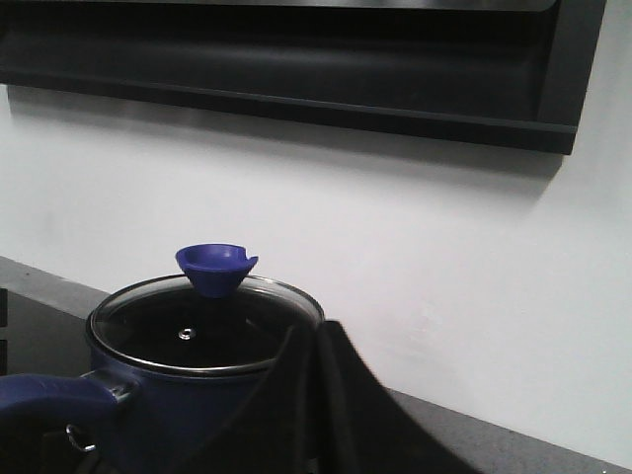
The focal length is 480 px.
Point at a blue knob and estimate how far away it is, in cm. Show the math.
Location: (215, 268)
Edges: (183, 271), (250, 271)
Apparent size = 250 − 183 = 67 px
Physical size ≈ 4.8 cm
Distance = focal length × physical size ÷ apparent size = 480 × 4.8 ÷ 67 = 34.4 cm
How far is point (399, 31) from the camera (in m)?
0.517
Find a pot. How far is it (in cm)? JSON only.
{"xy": [169, 416], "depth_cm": 29.5}
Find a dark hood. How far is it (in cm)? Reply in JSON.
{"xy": [297, 59], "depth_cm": 56.6}
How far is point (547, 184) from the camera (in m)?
0.507
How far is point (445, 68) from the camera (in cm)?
50.1
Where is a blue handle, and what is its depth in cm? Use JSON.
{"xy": [49, 396], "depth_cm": 25.0}
